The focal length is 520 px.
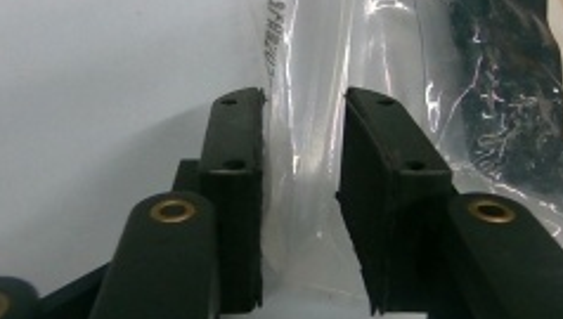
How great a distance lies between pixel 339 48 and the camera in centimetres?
11.2

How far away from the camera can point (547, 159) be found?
0.116 metres

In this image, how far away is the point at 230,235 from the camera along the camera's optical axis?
76 millimetres

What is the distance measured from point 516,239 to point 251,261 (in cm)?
3.6

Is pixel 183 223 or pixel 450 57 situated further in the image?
pixel 450 57

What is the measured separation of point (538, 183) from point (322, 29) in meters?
0.057

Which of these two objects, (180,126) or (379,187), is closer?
(379,187)

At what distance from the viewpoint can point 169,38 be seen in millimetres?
117

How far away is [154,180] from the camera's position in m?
0.102

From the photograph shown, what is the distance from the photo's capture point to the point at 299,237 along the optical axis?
95 mm

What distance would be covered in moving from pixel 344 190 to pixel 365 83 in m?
0.026

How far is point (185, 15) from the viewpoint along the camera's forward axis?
0.397ft

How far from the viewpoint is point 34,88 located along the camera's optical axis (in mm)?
102

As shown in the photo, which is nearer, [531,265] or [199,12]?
[531,265]

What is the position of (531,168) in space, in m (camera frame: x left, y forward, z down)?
(-0.054, 0.113, 0.002)

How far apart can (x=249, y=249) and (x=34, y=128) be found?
5.3 cm

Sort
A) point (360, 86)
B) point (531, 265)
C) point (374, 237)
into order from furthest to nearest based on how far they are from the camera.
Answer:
point (360, 86) → point (374, 237) → point (531, 265)

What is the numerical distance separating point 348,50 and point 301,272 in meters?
0.049

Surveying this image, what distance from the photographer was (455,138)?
0.107 metres

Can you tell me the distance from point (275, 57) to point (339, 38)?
15 mm

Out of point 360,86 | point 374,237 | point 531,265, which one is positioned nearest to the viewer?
point 531,265

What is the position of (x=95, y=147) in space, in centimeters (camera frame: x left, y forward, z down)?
(3.7, 10.1, -0.2)

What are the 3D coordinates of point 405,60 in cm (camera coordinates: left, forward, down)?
(-2.7, 11.3, -2.2)
